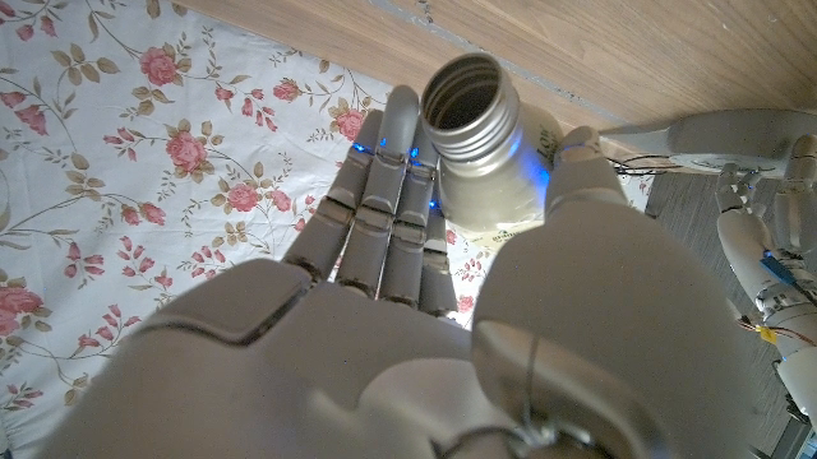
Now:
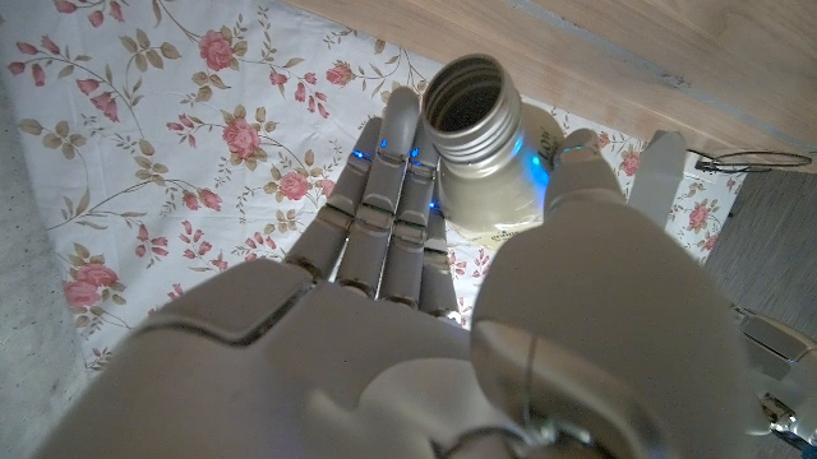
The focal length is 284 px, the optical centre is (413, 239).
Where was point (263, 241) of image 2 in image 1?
[211, 255]
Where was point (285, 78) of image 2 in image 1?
[231, 93]
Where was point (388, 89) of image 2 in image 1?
[335, 105]
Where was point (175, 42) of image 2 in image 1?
[113, 57]
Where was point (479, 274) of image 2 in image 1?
hidden
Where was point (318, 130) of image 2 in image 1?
[267, 143]
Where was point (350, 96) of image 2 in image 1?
[298, 111]
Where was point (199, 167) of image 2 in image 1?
[140, 181]
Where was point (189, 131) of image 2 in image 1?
[129, 145]
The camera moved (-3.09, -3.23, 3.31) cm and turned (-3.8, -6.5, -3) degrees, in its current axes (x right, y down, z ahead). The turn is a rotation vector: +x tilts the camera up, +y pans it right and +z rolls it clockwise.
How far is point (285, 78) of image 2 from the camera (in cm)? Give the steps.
Match in image 1: (231, 93)
Lens distortion: small, but non-square pixels can throw off triangulation
Depth ~ 47.2 cm
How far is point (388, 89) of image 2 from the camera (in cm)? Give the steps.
Match in image 1: (335, 105)
Lens distortion: small, but non-square pixels can throw off triangulation
Depth ~ 51.6 cm
